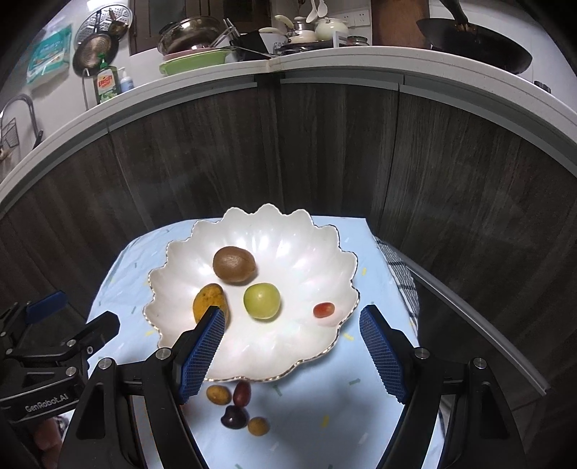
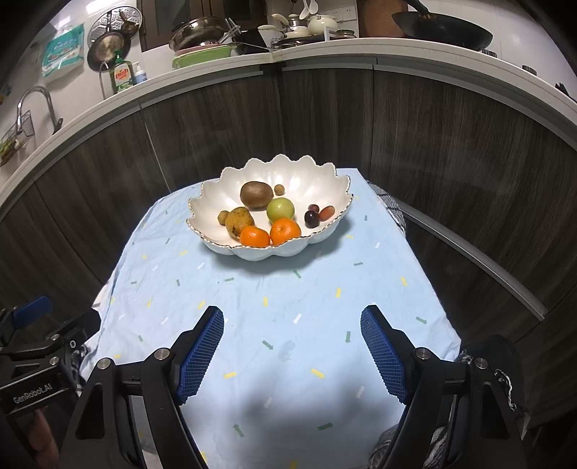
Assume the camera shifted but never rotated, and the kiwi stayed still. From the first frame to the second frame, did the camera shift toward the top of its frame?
no
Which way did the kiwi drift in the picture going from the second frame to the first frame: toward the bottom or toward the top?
toward the bottom
